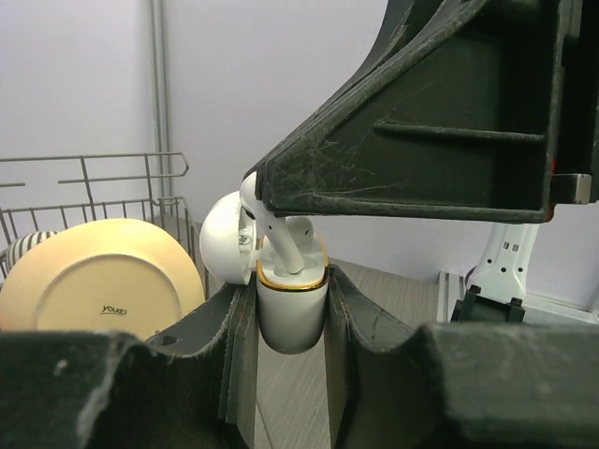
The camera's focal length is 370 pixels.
Q1. I want to know how far the white charging case seen at (292, 316) is from the camera.
A) 40.0 centimetres B) 20.6 centimetres C) 10.6 centimetres D) 77.8 centimetres
A1. C

Q2. Which has more distance from the camera: pixel (336, 208) or pixel (475, 282)?
A) pixel (475, 282) B) pixel (336, 208)
A2. A

Q3. how far away is pixel (428, 101) from the camera in this shot
A) 21.2 centimetres B) 9.8 centimetres C) 14.4 centimetres
A3. B

Q4. From the camera's point of view, is pixel (467, 194) more than 4.8 centimetres away?
A) Yes B) No
A4. A

Q5. Find the depth of pixel (474, 93).
A) 10.3 centimetres B) 23.3 centimetres C) 15.5 centimetres D) 6.9 centimetres
A5. A

Q6. Report the depth value at pixel (555, 99).
A) 5.4 centimetres B) 9.9 centimetres C) 18.0 centimetres
A6. B

Q7. What depth does the camera see pixel (324, 432) at?
A) 79.3 centimetres B) 147.1 centimetres C) 42.8 centimetres
A7. C

Q8. So how far is the white charging case seen at (292, 316) from pixel (324, 432)?
A) 38.9 centimetres B) 62.7 centimetres
A8. A

